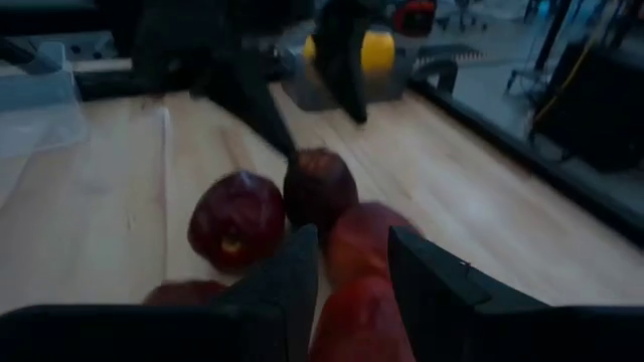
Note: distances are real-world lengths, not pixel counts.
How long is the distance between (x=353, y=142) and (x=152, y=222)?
0.240m

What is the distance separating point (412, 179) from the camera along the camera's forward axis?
35.5 cm

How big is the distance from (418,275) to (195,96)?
0.193 meters

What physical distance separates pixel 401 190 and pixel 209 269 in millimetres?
199

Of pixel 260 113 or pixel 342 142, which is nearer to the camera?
pixel 260 113

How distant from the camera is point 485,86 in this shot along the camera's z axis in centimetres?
273.1

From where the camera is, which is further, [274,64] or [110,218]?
[274,64]

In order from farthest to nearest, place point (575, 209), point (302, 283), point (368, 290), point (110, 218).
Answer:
1. point (575, 209)
2. point (110, 218)
3. point (368, 290)
4. point (302, 283)

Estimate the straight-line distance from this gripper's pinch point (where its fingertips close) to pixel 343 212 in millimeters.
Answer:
137

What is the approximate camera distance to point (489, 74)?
297.1 cm

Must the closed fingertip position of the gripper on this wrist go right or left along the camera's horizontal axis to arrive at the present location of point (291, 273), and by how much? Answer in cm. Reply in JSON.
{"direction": "left", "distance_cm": 1.8}

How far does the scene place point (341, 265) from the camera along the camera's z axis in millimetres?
212

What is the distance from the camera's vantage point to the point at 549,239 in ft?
0.964

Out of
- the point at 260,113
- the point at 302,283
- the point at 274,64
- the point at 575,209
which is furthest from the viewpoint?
the point at 274,64

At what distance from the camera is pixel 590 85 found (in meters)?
1.816

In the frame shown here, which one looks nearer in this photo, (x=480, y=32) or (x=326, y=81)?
(x=326, y=81)

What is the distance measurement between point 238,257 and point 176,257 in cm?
6.5

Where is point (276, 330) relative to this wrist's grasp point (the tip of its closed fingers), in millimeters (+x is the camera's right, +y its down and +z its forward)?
(-19, 6, -56)

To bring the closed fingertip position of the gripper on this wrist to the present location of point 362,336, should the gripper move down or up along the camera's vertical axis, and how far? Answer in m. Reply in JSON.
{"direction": "down", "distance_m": 0.051}

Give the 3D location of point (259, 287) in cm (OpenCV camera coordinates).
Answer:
(-1.3, 2.0, 6.5)

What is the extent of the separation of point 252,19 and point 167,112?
0.969ft

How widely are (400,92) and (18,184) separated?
1.591 feet

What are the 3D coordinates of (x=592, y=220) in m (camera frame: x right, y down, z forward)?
(0.261, 0.036, 0.316)

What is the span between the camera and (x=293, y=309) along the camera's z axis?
0.216 ft

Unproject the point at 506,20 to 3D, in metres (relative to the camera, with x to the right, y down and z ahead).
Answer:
(2.578, -2.314, 4.597)

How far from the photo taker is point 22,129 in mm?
365

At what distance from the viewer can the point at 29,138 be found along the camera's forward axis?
0.368 meters
